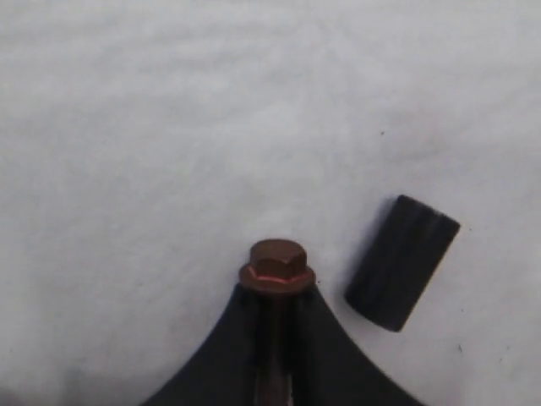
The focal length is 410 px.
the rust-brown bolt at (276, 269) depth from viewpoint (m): 0.107
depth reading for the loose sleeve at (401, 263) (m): 0.111
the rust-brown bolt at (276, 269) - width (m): 0.019
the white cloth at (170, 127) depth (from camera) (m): 0.109
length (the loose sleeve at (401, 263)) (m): 0.035
